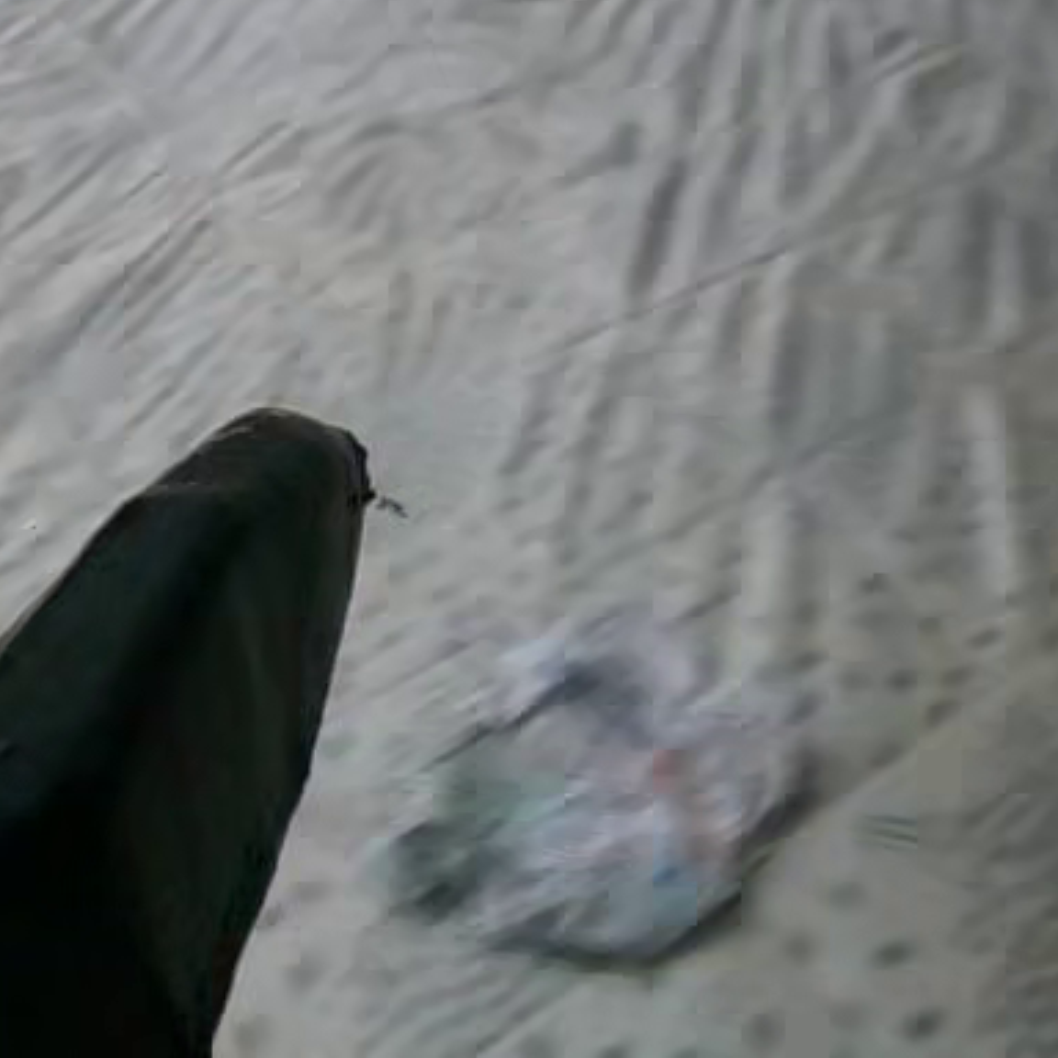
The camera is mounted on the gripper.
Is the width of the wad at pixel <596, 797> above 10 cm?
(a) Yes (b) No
b
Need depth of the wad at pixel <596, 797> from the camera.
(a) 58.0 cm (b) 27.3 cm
b
